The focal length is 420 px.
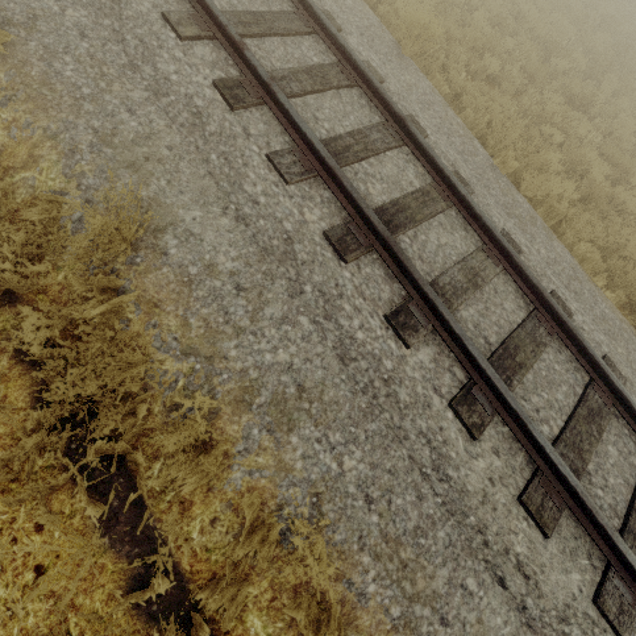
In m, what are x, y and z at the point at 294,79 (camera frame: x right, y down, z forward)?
(-0.27, -2.80, 4.71)

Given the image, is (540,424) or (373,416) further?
(540,424)

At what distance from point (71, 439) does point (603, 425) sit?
5.07 m

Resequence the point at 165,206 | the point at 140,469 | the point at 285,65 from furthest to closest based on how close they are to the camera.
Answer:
the point at 285,65 → the point at 165,206 → the point at 140,469

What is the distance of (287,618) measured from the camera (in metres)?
3.23

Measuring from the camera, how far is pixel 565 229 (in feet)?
22.4

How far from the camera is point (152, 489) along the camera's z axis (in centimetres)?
336

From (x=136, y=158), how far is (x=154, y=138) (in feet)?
1.00

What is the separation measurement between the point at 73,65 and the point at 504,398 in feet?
16.6

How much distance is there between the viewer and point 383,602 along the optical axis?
3.24 m

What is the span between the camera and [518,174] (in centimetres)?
681

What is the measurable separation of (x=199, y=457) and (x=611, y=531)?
11.8 ft

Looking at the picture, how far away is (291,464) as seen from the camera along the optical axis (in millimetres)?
3344

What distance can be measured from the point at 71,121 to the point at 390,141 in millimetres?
3364

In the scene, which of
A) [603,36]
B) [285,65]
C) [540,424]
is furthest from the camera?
[603,36]

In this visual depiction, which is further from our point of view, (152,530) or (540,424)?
(540,424)

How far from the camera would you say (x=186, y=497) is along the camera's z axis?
11.0 feet

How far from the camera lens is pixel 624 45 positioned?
12.1m

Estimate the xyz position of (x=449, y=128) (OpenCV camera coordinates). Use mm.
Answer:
(2004, -2887, 6067)

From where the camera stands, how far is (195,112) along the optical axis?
4062 millimetres

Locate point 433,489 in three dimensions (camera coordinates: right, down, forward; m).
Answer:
(0.99, 1.43, 3.68)

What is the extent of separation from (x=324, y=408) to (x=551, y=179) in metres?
6.05

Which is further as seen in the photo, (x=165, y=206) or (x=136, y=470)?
(x=165, y=206)
